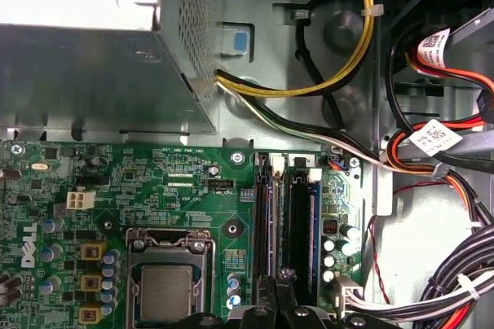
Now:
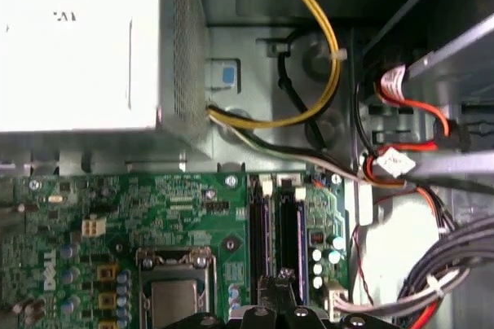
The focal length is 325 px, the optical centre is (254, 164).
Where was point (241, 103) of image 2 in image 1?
[253, 73]
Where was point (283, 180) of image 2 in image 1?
[296, 158]
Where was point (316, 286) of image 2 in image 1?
[327, 280]
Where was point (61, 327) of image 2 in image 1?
[38, 310]
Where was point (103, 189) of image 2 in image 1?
[94, 157]
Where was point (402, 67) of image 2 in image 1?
[445, 32]
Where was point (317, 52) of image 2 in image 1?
[340, 22]
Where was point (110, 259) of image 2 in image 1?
[97, 237]
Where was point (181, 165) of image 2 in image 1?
[182, 138]
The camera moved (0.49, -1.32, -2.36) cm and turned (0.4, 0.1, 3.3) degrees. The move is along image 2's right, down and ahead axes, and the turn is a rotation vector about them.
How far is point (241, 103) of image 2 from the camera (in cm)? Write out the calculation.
In image 1: (253, 73)
Lens distortion: small
Corrected for the turn = (253, 73) rotated by (-0.4, -0.1, -3.3) degrees = (247, 76)
Disparity in y = 76 - 103 = -27 px
Pixels from centre = 76 - 164 = -88 px
Depth = (focal length * move down - pixels from centre * move ahead) / disparity = (325 * (-1.32) - (-88) * (-2.36)) / (-27) = (-429 - 207.68) / (-27) = -636.68 / (-27) = 23.6 cm
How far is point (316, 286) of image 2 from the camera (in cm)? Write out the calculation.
In image 1: (327, 280)
Lens distortion: small
Corrected for the turn = (327, 280) rotated by (-0.4, -0.1, -3.3) degrees = (333, 278)
Disparity in x = 333 - 316 = 17 px
Pixels from centre = 333 - 254 = 79 px
Depth = (focal length * move right - pixels from centre * move ahead) / disparity = (325 * 0.49 - 79 * (-2.36)) / 17 = (159.25 - (-186.44)) / 17 = 345.69 / 17 = 20.3 cm
